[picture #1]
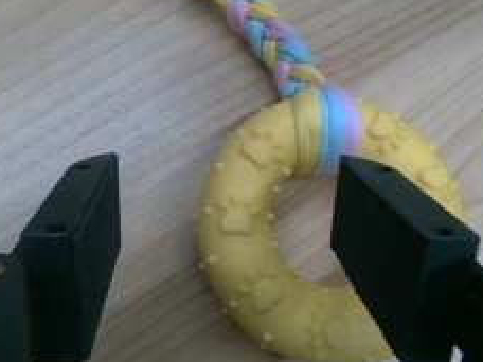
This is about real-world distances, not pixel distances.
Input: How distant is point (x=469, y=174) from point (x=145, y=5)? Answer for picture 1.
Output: Approx. 5 inches
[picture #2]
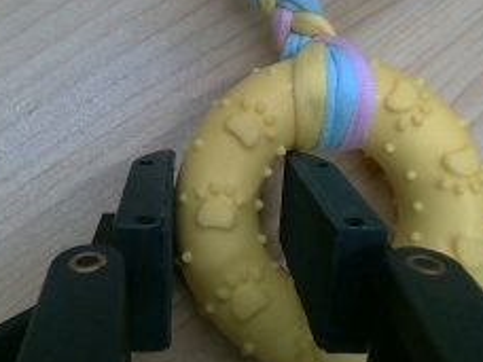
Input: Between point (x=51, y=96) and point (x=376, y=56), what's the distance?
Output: Approx. 3 inches
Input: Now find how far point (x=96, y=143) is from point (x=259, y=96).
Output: Approx. 2 inches
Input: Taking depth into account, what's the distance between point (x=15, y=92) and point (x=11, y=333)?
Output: Approx. 3 inches
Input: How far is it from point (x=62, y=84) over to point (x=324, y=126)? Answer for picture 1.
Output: Approx. 3 inches
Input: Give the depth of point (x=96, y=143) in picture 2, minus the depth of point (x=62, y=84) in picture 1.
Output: -1 inch
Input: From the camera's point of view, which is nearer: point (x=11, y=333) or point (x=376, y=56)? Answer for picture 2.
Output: Point (x=11, y=333)
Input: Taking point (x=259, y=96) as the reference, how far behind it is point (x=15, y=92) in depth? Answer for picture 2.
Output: Approx. 1 inch
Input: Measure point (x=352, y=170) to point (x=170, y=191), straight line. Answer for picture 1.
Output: Approx. 2 inches
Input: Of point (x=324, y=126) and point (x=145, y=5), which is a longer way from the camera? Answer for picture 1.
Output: Point (x=145, y=5)
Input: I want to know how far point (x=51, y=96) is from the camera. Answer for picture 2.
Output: Approx. 4 inches
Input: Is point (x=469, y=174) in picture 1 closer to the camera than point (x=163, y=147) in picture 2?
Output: No
